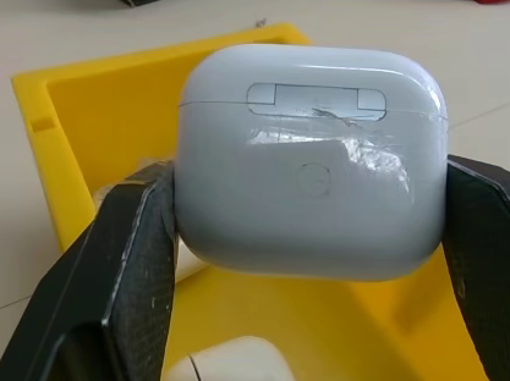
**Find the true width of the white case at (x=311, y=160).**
Roughly 2.0 in.

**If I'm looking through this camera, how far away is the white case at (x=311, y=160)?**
Roughly 3.5 in.

